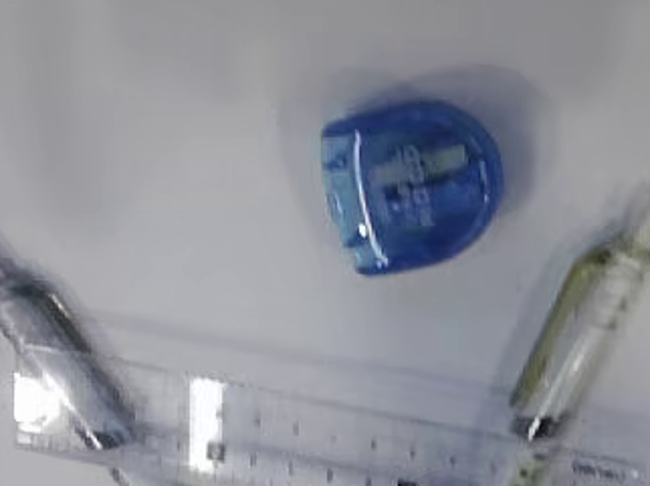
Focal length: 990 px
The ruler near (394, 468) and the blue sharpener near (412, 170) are 8 centimeters apart.
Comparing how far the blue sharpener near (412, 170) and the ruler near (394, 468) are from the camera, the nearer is the blue sharpener.
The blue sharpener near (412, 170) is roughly 4 centimeters across.
